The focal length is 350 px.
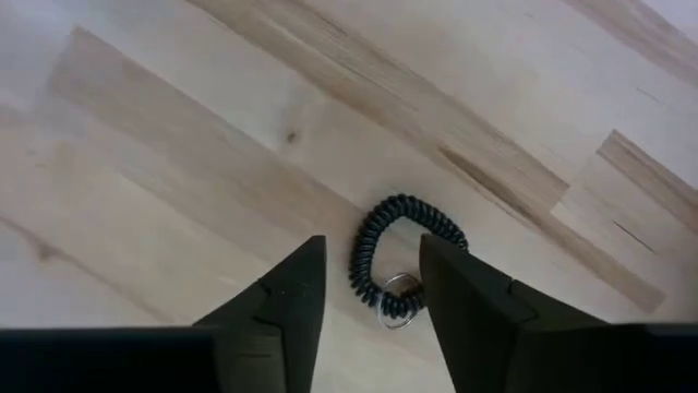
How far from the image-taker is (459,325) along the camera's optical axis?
8.0 centimetres

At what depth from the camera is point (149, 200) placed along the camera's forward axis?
0.492ft

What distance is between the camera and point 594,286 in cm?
15.7

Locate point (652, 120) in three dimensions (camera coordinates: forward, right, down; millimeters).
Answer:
(144, 126, -30)

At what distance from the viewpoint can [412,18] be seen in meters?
0.137

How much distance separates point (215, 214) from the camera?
0.151 meters

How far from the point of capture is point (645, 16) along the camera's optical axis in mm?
137

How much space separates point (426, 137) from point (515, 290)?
86mm

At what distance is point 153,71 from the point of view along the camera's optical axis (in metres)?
0.140

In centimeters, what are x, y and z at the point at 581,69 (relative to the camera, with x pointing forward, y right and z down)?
(14.1, 9.4, -4.9)

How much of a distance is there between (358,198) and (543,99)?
0.085 metres

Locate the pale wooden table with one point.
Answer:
(164,164)

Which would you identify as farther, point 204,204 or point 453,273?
point 204,204

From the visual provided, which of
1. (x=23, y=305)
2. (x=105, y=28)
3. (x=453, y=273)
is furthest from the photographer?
(x=23, y=305)

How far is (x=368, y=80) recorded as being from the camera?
0.141 metres

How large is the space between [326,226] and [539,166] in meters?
0.093

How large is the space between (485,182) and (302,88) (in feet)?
0.279
